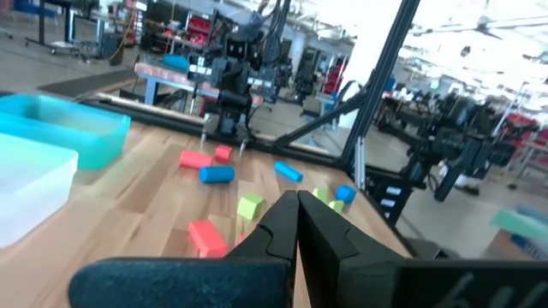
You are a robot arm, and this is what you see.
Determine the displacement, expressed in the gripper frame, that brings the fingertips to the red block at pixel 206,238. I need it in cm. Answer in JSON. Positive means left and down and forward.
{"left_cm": 10.0, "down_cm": 16.5, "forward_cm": 20.2}
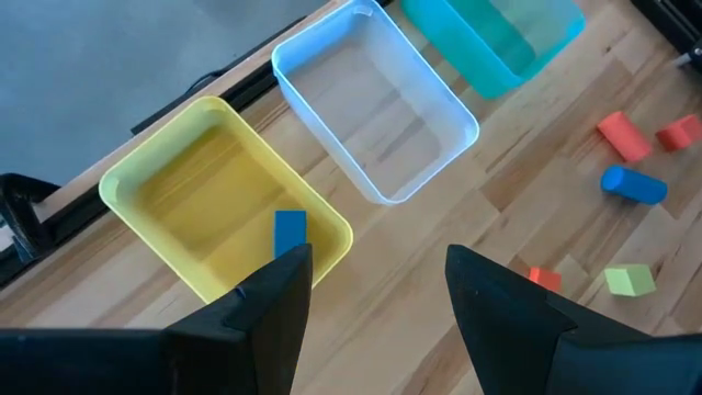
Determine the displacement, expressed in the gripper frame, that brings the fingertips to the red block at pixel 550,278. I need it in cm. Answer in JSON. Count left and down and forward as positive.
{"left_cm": -20.3, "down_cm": 15.4, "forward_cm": 23.6}
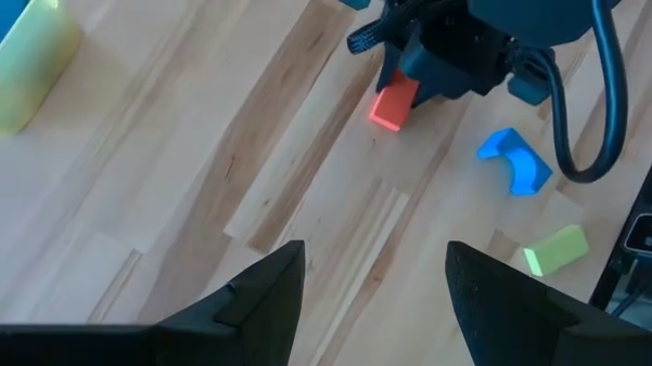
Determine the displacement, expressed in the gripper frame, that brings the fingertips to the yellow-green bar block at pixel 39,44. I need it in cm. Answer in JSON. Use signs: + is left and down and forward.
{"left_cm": 22.9, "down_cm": -7.3, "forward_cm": 16.9}
